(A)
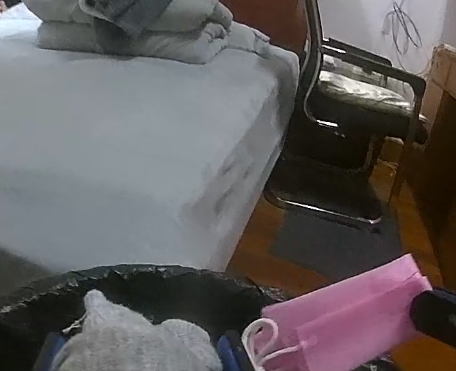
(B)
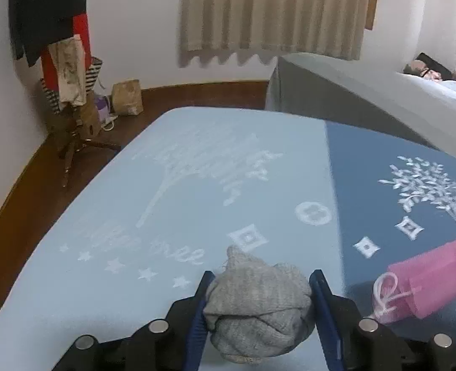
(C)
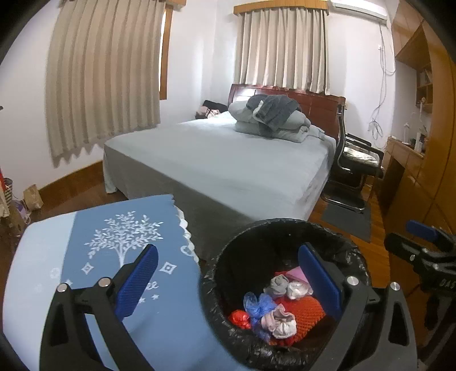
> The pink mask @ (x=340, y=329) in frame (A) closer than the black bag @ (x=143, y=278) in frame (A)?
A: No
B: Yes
B
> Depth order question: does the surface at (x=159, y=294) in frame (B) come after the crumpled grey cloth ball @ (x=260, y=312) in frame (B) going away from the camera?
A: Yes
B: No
A
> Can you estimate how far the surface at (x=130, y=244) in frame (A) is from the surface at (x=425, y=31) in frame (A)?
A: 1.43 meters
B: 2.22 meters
B
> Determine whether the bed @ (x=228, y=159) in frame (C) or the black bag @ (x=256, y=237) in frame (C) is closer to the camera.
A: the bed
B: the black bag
B
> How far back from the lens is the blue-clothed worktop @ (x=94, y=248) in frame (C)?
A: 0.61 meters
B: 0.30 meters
B
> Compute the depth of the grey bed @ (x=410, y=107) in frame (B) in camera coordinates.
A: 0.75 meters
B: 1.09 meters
A
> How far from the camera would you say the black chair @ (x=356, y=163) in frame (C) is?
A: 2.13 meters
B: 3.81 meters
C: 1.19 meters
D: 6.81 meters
C
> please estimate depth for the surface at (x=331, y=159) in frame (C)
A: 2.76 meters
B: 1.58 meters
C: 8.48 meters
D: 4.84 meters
B
